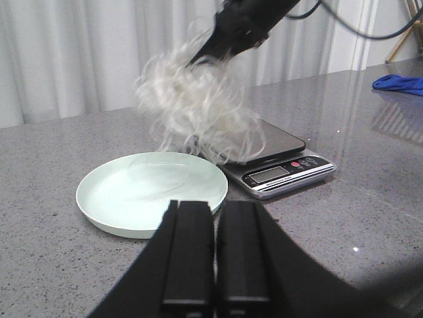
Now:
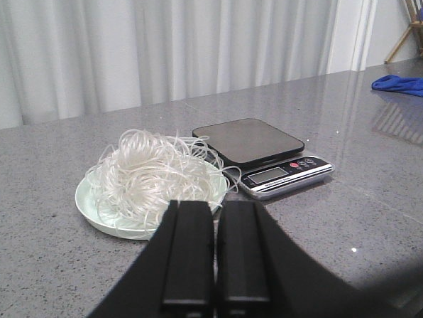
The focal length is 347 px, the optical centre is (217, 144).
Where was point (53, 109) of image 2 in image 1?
[54, 108]
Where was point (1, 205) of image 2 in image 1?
[2, 204]
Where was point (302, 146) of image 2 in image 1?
[303, 145]
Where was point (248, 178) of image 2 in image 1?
[249, 177]
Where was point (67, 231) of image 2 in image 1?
[67, 230]
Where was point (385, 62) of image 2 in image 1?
[386, 62]
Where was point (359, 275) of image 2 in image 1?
[361, 274]
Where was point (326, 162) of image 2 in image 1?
[327, 161]
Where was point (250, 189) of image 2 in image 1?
[252, 188]
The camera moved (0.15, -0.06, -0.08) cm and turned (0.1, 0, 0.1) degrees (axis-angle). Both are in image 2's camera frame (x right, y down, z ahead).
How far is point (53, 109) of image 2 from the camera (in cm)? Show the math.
Match in image 1: (54, 108)
Lens distortion: small
Corrected for the turn = (54, 108) rotated by (-0.1, 0, -0.1) degrees = (54, 109)
Disparity in x = 54 − 53 = 1 px, too small to triangulate
Estimated depth ≈ 72.0 cm
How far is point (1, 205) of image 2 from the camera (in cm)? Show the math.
Match in image 1: (2, 204)
Lens distortion: small
Corrected for the turn = (2, 204) rotated by (-0.1, 0, -0.1) degrees = (2, 205)
Disparity in x = 2 − 1 = 1 px, too small to triangulate
Estimated depth ≈ 42.6 cm
